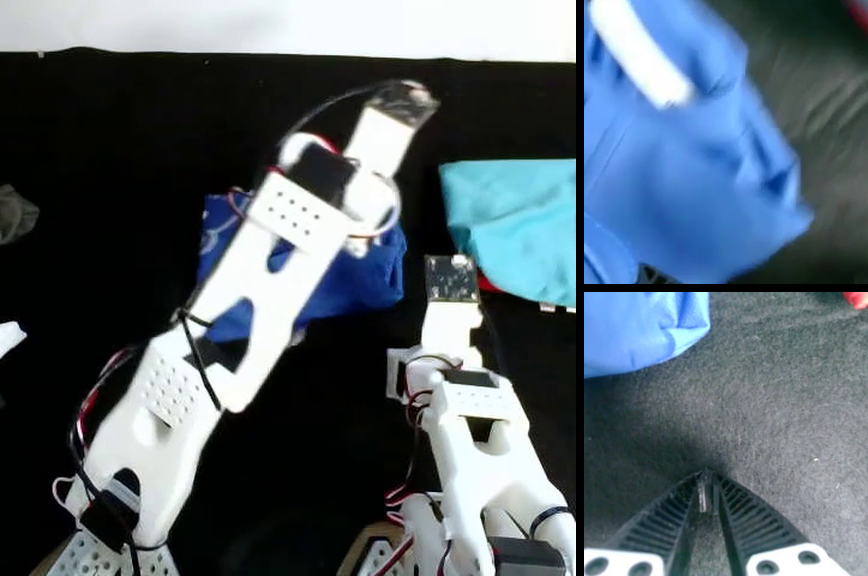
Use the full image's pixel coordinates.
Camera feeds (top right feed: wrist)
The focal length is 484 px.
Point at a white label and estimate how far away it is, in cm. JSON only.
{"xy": [639, 43], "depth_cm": 19.4}
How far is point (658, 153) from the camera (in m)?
0.195
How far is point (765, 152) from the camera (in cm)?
19.2
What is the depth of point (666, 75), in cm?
19.3
